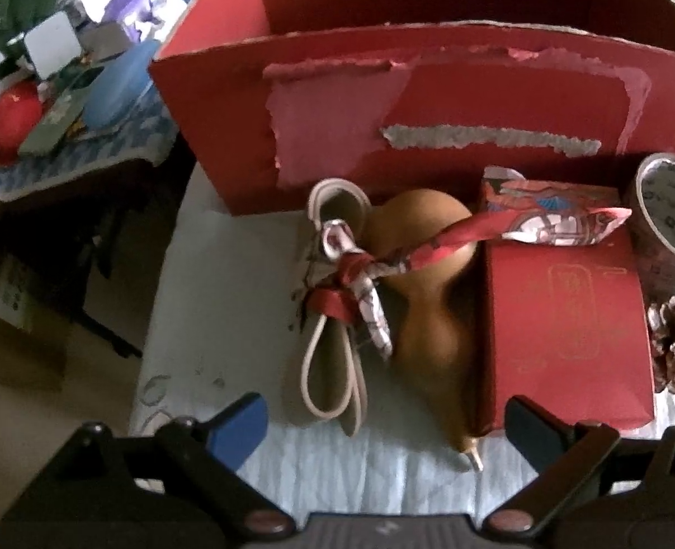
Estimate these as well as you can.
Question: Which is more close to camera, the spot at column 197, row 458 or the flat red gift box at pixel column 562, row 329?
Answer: The closer one is the spot at column 197, row 458.

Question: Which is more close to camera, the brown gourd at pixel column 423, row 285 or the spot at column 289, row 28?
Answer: The closer one is the brown gourd at pixel column 423, row 285.

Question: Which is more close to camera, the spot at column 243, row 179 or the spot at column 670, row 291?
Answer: The closer one is the spot at column 670, row 291.

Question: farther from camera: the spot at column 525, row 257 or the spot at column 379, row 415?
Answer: The spot at column 379, row 415, by depth.

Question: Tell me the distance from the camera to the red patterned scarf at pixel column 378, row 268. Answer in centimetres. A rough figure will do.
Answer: It's roughly 18 cm from the lens.

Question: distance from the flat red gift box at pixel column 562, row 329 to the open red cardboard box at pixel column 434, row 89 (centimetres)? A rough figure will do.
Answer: Roughly 13 cm.

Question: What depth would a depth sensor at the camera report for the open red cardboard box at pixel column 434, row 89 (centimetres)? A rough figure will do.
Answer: Approximately 18 cm.

